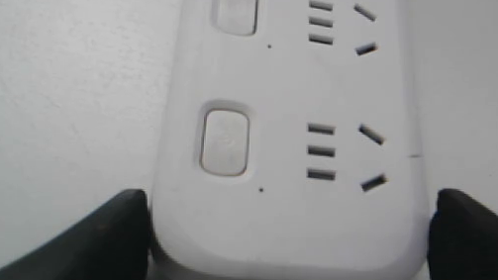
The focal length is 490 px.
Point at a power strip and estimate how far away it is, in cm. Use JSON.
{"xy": [288, 191], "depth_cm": 12.0}
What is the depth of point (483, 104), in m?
0.19
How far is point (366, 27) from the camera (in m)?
0.15
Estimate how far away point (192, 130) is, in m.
0.12
